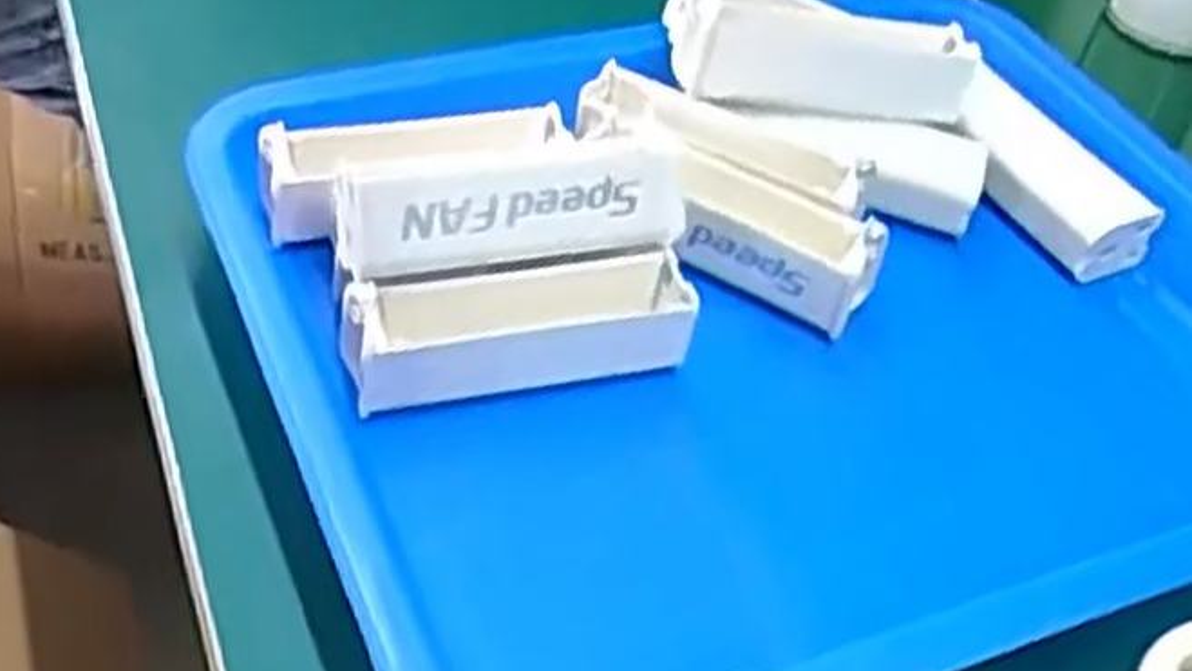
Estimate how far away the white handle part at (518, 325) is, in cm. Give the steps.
Opposite edges: (338, 350), (697, 311)
Physical span: about 10.5 cm
Apparent span = sqrt((697 - 338)^2 + (350 - 311)^2) = 361 px
Focal length: about 1420 px
Distance from the camera = focal length * physical span / apparent span = 1420 * 10.5 / 361 = 41.3 cm
